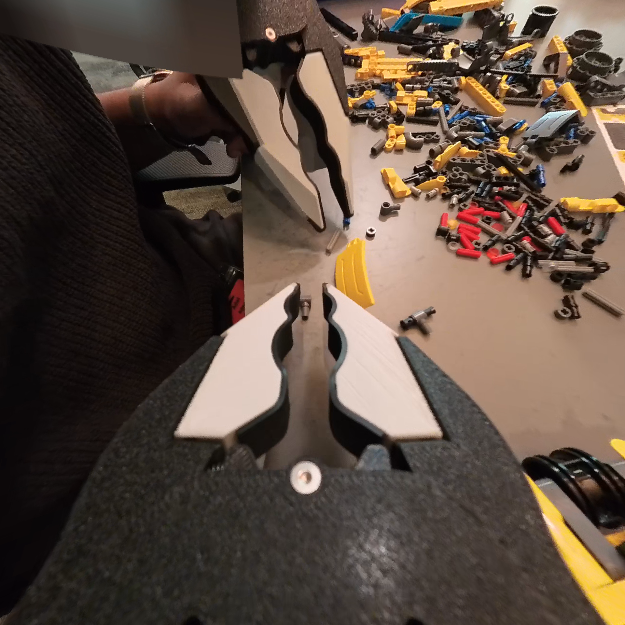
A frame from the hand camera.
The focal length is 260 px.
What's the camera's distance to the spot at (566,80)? I'd estimate 28.7 cm.
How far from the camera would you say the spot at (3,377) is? Maybe 14.0 cm.
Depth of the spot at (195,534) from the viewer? It's 4.5 cm away.
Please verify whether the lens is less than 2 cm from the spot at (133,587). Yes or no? No.
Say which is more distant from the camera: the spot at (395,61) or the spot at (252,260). The farther one is the spot at (395,61).
